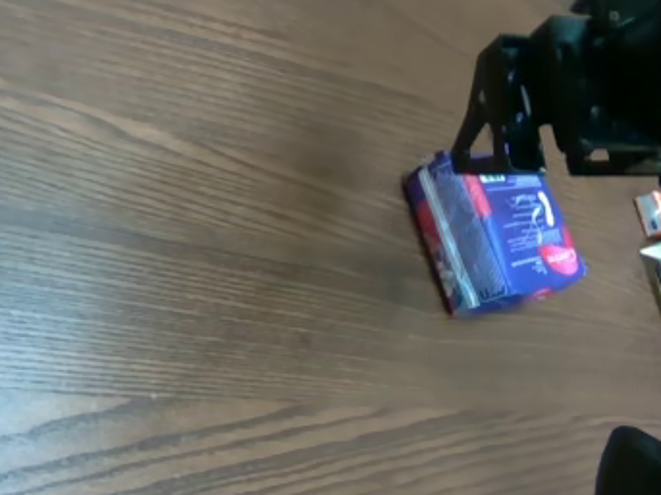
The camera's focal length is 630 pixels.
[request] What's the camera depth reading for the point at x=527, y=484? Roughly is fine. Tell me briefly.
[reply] Around 49 cm.
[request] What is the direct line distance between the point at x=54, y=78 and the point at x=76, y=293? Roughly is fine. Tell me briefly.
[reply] Around 12 cm, point to point.
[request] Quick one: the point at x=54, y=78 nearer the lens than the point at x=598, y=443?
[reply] yep
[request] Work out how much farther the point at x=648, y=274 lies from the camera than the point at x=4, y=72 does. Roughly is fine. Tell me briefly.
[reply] Approximately 45 cm.
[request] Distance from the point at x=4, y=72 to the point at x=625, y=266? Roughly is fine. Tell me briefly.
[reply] About 66 cm, straight-line.
